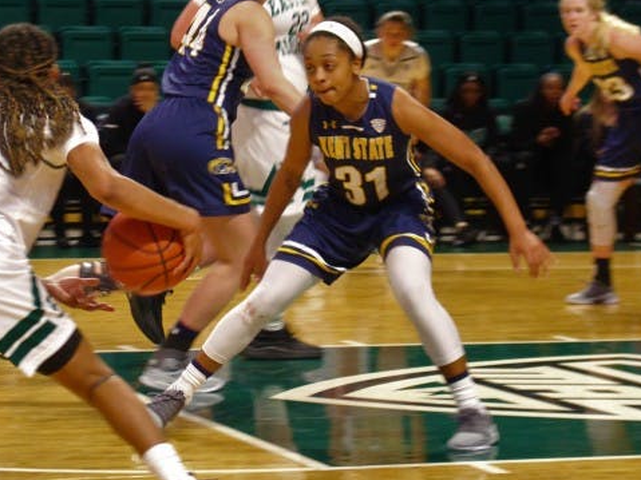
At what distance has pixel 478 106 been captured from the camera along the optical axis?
1297 cm

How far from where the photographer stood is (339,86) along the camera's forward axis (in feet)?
17.7

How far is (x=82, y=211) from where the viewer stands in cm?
1258

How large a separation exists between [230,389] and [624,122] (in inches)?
141

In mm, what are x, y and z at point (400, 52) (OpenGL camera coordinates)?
(529, 1235, -10696)

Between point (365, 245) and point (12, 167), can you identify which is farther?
point (365, 245)

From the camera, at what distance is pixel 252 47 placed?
20.5 feet

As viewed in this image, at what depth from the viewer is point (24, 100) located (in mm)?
4404

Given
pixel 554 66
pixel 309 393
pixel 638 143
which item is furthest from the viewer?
pixel 554 66

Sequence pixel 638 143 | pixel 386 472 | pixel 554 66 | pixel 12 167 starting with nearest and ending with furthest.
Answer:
pixel 12 167 < pixel 386 472 < pixel 638 143 < pixel 554 66

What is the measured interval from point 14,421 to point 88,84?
759 centimetres

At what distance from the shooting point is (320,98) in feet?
18.0

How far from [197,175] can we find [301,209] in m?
1.10

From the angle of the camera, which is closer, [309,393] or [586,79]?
[309,393]

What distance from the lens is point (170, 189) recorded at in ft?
20.6

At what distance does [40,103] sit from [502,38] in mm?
11044

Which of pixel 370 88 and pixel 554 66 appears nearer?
pixel 370 88

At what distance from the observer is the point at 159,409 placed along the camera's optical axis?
5.40 m

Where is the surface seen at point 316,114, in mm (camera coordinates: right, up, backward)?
(-14, 437, -5631)

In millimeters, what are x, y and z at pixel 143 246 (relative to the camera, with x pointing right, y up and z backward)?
(-546, -21, -5004)

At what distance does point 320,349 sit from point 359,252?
2.00 metres

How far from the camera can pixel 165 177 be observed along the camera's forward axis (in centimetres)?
628

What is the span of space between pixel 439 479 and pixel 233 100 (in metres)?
2.07
